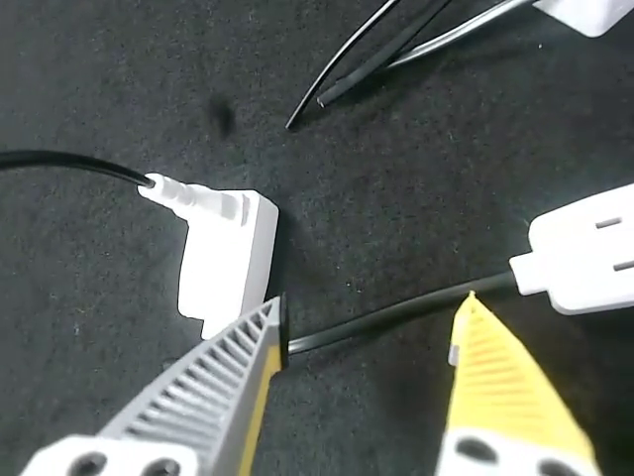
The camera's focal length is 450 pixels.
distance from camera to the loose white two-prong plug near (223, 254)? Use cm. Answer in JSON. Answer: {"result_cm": 16.1}
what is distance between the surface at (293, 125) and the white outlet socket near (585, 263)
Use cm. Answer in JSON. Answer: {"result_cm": 11.7}
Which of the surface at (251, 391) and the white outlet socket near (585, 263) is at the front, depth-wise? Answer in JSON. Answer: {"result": "surface at (251, 391)"}
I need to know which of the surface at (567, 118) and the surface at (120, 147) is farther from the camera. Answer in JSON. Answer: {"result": "surface at (120, 147)"}
